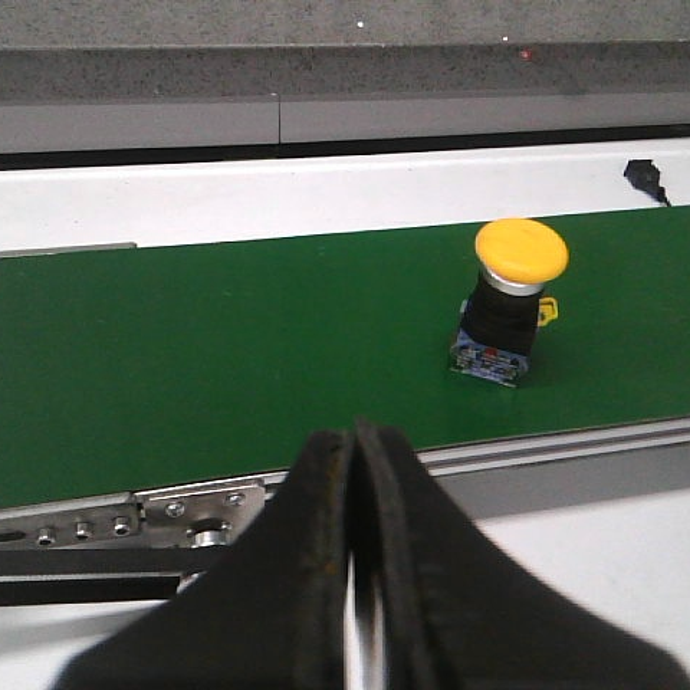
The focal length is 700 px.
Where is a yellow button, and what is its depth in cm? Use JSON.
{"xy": [522, 250], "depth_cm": 29.5}
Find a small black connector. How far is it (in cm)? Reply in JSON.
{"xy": [643, 176], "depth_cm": 57.9}
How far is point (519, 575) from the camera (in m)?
0.073
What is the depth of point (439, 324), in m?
0.363
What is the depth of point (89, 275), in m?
0.371
